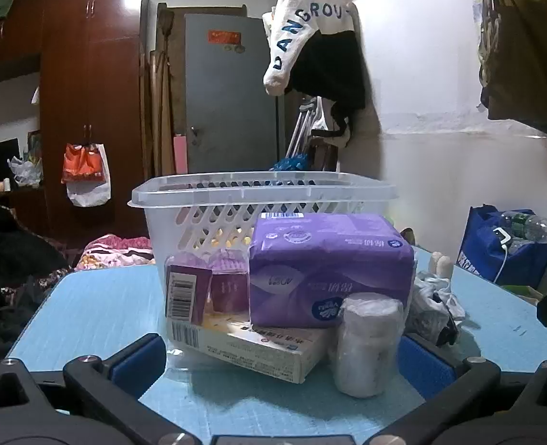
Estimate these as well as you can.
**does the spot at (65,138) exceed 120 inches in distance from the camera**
Nope.

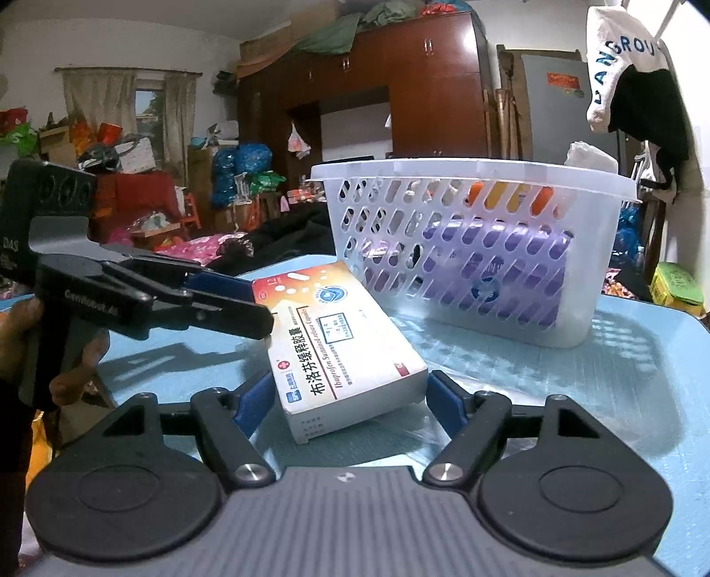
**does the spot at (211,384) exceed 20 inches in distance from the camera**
Nope.

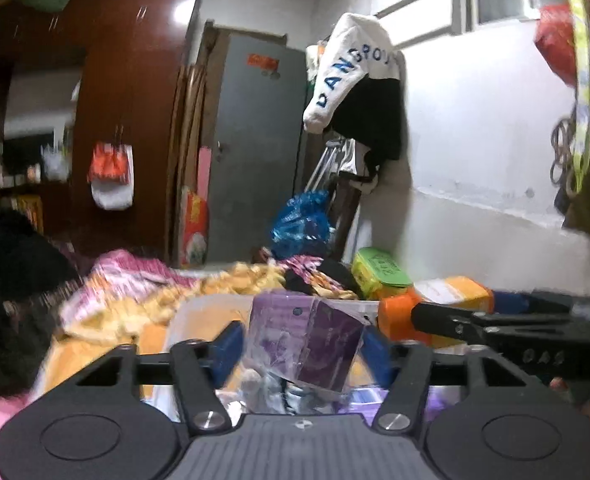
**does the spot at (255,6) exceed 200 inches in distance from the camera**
Nope.

